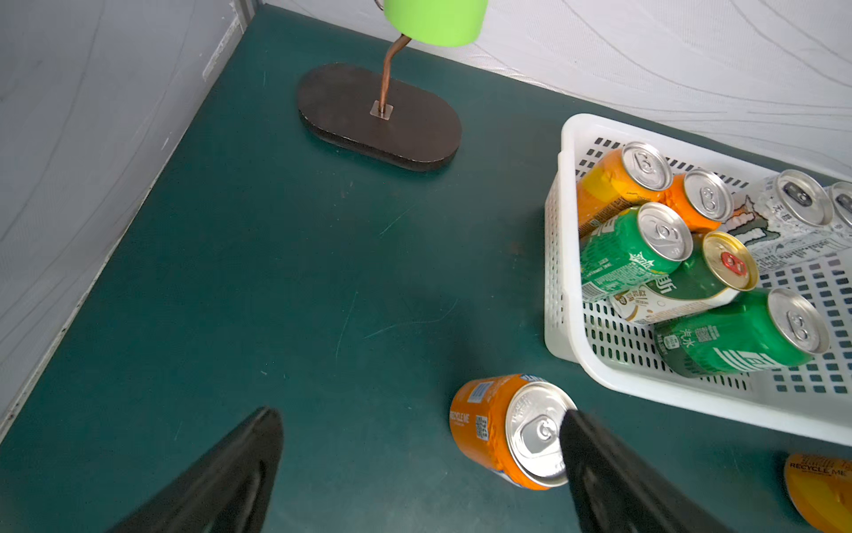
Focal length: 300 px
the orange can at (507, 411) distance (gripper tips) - 0.11 m.
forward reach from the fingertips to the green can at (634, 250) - 0.17 m.
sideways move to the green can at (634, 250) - 0.18 m to the right.
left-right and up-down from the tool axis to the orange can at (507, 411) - 0.05 m to the right / 0.07 m down.
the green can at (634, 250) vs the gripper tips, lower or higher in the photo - Higher.
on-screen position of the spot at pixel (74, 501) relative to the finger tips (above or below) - Below.
